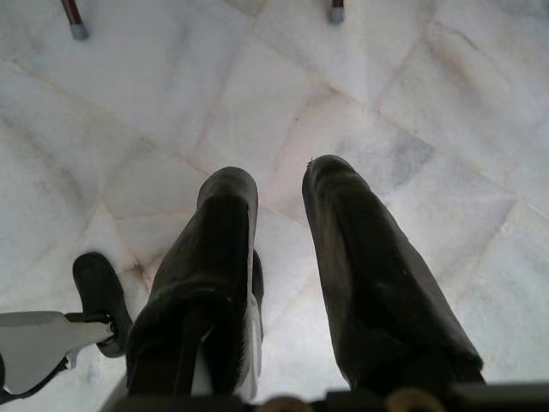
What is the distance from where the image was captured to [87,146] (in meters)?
0.624

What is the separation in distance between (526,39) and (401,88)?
254mm

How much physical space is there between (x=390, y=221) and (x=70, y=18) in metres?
0.695

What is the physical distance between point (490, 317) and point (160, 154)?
26.98 inches

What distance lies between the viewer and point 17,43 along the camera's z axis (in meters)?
0.624

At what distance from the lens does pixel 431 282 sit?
7.4 centimetres

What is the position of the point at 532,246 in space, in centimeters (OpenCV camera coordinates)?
(49.1, 8.7, 63.9)

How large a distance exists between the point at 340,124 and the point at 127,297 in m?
0.502

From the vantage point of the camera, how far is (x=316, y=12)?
0.629m

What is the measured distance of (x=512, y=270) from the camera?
25.20 inches

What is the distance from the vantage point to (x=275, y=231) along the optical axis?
62.9 centimetres

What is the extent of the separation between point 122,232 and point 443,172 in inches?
23.68

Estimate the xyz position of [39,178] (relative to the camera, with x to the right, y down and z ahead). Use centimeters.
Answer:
(-42.3, -3.9, 62.4)

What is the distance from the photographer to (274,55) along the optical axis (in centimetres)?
62.7

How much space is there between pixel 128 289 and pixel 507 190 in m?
0.727

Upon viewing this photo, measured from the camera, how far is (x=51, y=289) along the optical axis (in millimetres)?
628

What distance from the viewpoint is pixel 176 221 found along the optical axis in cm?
62.7

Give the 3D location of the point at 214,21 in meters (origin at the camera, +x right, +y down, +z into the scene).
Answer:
(-0.105, -0.328, 0.627)
